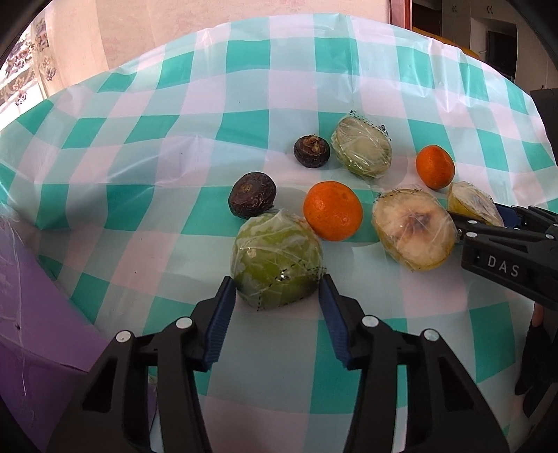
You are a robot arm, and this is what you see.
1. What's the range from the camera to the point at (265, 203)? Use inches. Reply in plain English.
The point at (265, 203) lies at roughly 6.3 in from the camera.
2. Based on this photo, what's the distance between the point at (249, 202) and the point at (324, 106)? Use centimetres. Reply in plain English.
A string stretched from the point at (249, 202) to the point at (324, 106) would measure 15.8 cm.
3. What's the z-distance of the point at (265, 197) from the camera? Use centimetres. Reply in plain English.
Measured from the camera, the point at (265, 197) is 15.9 cm away.
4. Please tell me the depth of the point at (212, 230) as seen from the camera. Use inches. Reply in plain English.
The point at (212, 230) sits 6.6 in from the camera.
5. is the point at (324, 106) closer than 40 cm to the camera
Yes.
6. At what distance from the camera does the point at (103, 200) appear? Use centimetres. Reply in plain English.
The camera is separated from the point at (103, 200) by 17.4 cm.
